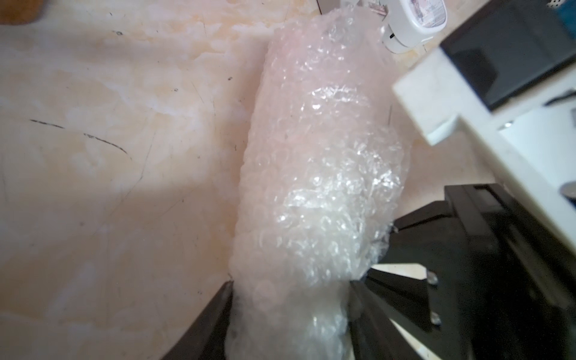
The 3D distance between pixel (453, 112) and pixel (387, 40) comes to 23.0 cm.
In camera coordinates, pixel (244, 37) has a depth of 17.8 cm.
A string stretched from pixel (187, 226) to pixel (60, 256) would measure 5.9 cm.
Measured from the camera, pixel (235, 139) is 15.3 cm away.
